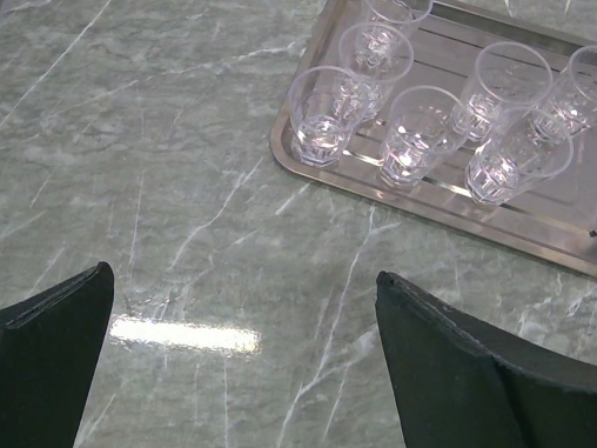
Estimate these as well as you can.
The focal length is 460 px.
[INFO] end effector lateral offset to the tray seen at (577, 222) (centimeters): right by 28.7
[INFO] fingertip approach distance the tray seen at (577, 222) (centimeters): 18.4
